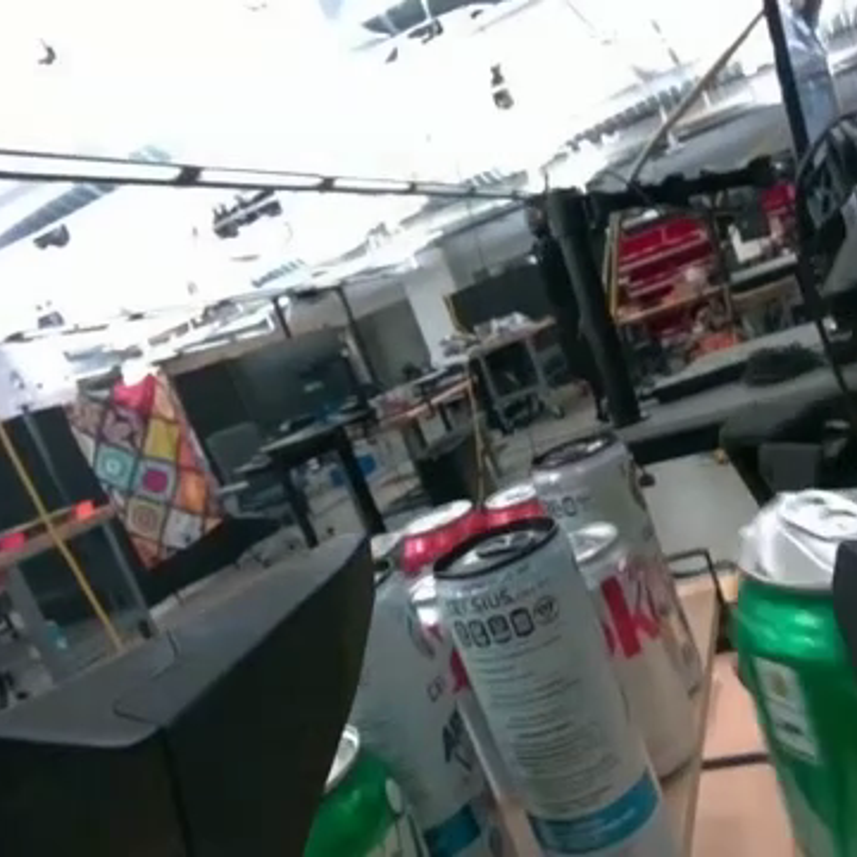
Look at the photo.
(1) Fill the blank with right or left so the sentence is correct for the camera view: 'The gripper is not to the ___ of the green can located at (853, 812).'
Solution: Right.
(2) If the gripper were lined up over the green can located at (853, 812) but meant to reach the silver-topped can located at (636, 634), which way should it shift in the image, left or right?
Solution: Left.
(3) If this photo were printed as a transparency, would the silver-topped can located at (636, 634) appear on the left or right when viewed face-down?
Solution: Left.
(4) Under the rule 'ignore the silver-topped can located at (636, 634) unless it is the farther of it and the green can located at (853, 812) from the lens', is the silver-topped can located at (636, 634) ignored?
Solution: No.
